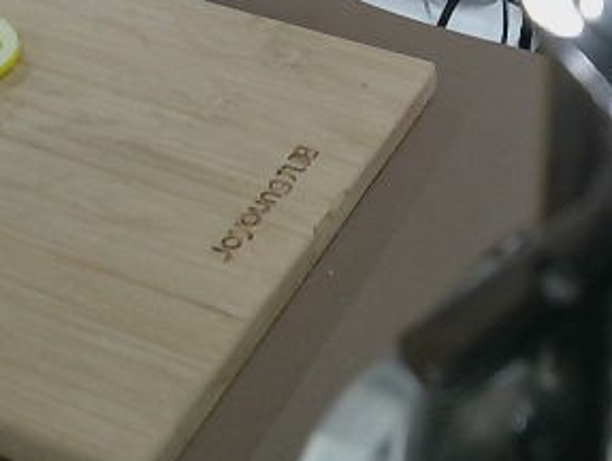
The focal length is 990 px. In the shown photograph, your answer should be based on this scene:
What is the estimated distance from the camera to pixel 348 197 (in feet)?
1.243

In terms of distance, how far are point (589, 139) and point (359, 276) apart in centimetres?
23.2

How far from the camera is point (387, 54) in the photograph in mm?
447

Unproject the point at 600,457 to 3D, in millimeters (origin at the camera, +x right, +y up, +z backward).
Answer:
(50, -39, -166)

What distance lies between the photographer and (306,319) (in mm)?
349

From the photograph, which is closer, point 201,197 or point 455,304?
point 455,304

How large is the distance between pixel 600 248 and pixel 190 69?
0.319m

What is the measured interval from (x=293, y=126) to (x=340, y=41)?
0.070 meters

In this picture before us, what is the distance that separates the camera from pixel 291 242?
1.159ft

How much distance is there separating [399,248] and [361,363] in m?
0.059

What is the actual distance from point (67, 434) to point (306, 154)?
0.146 meters

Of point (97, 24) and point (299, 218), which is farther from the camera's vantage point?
point (97, 24)

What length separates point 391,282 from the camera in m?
0.362

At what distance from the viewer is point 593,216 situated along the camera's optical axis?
13.9 centimetres

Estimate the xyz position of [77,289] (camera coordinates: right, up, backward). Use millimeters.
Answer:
(-73, -19, -338)

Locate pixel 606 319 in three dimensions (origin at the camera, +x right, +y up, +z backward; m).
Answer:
(0.047, -0.014, -0.150)

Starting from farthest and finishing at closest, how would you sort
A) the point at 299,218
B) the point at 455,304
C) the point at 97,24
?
the point at 97,24, the point at 299,218, the point at 455,304

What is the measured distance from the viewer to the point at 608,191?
0.443 feet

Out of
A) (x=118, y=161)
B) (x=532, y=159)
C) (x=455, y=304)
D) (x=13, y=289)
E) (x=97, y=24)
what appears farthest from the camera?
(x=97, y=24)

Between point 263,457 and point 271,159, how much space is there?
12.6 centimetres

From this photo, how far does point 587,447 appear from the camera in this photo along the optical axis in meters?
0.165

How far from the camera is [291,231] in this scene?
0.358 metres
